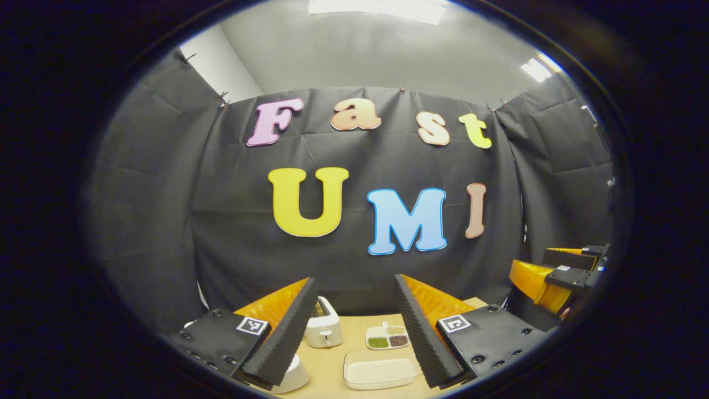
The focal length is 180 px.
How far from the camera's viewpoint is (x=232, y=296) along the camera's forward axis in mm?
535

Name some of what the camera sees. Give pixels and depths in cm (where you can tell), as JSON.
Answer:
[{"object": "white toaster", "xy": [324, 330], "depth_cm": 43.6}, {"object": "white rice cooker", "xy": [294, 374]}]

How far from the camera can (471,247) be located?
2.020 feet

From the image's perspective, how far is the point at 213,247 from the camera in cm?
54.4

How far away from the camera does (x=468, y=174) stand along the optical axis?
2.088 ft

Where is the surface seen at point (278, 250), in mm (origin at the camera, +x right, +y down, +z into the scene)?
(-277, 195, 581)

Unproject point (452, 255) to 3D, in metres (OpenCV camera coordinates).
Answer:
(0.396, 0.237, 0.609)

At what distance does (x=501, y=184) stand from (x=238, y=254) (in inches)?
48.36

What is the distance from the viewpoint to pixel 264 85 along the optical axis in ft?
4.287

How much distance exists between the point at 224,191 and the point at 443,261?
941 mm

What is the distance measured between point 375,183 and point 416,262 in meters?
0.370

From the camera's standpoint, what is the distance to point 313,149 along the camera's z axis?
62.1 centimetres

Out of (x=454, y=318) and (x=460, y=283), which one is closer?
(x=454, y=318)

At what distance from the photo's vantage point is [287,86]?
54.41 inches

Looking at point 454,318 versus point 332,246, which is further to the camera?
point 332,246

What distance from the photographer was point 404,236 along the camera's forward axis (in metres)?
0.613

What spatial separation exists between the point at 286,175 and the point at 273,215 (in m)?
0.169

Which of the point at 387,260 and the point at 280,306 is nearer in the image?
the point at 280,306
